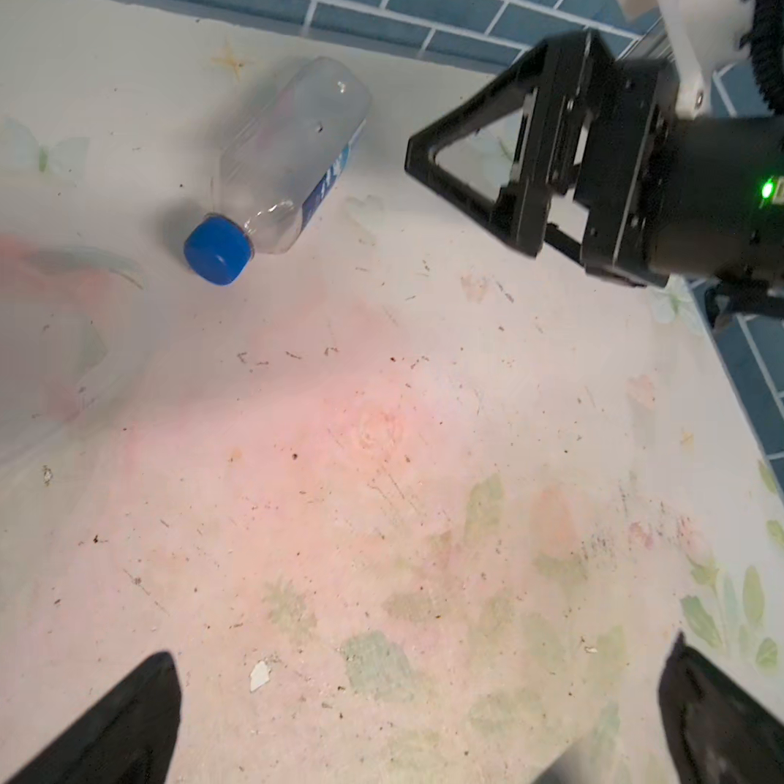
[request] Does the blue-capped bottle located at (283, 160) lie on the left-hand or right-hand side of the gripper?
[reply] Easy: left.
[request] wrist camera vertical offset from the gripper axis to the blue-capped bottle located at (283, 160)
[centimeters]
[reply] 6.9 cm up.
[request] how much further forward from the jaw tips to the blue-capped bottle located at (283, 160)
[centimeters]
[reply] 24.9 cm ahead.
